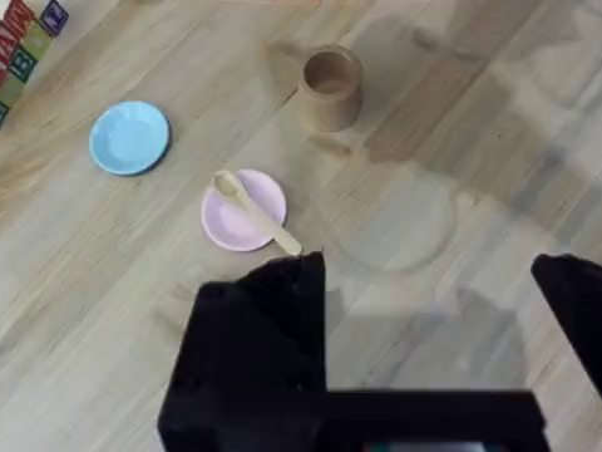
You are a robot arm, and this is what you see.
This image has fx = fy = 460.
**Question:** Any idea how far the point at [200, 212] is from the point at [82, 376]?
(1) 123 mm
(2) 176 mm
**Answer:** (2) 176 mm

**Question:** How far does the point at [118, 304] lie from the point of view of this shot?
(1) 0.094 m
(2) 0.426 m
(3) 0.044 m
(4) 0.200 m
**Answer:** (2) 0.426 m

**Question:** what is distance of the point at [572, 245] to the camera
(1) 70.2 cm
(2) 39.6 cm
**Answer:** (2) 39.6 cm

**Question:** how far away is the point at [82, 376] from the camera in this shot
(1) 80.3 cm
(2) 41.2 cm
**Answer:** (2) 41.2 cm

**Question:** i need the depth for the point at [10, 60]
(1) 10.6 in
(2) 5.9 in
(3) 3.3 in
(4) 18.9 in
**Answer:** (4) 18.9 in

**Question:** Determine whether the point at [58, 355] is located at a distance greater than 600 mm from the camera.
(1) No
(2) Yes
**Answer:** (1) No

